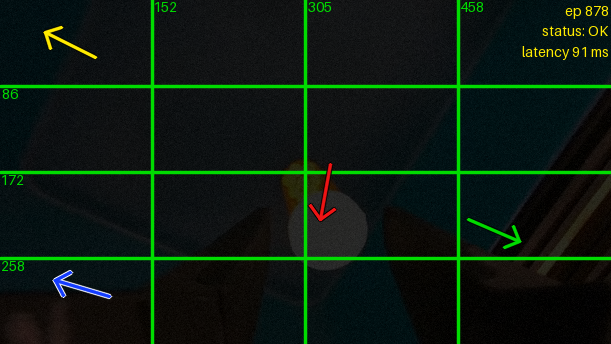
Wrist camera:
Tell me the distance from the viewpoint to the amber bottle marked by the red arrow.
4.2 in
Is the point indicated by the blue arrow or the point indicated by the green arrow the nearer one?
the point indicated by the blue arrow
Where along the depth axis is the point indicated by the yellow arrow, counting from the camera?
4.7 in
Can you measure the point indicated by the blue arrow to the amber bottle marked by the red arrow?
4.2 in
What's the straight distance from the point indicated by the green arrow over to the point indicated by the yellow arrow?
10.1 in
